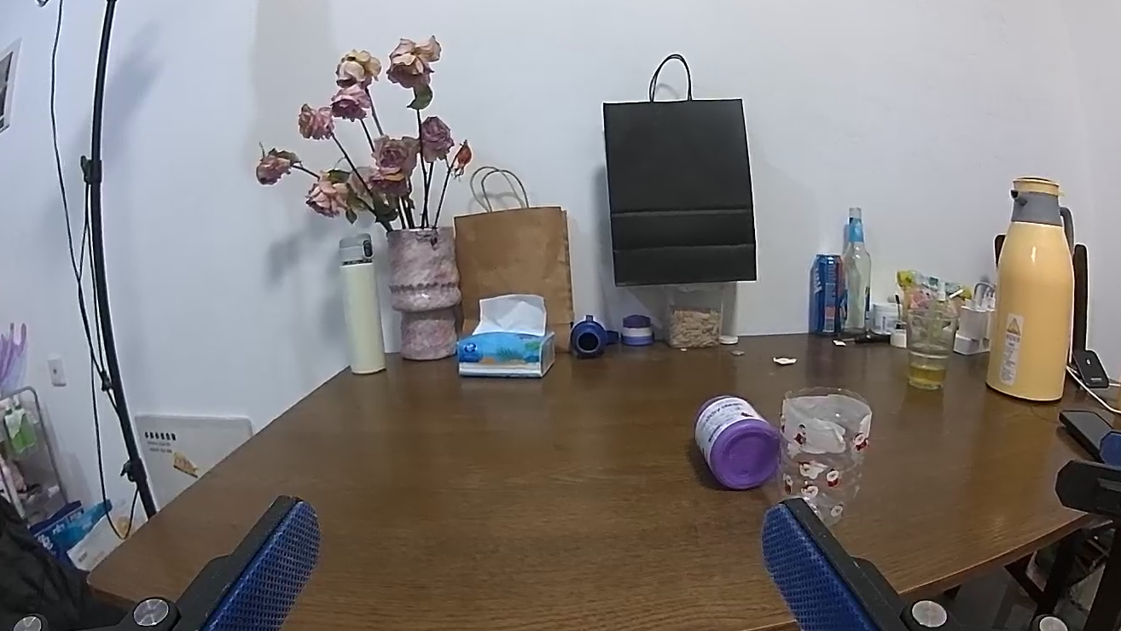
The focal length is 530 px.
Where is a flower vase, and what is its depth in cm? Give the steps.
Pixel: (426, 292)
Edges: (391, 296), (460, 292)
Span in the image = sqrt((460 - 391)^2 + (296 - 292)^2) = 69 px
True span ≈ 12.6 cm
Depth = focal length * true span / span in the image = 530 * 12.6 / 69 = 96.8 cm
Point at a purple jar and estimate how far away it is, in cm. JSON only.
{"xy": [739, 446], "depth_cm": 40.4}
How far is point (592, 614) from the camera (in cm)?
28.7
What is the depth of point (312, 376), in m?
1.088
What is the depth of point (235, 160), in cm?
98.1
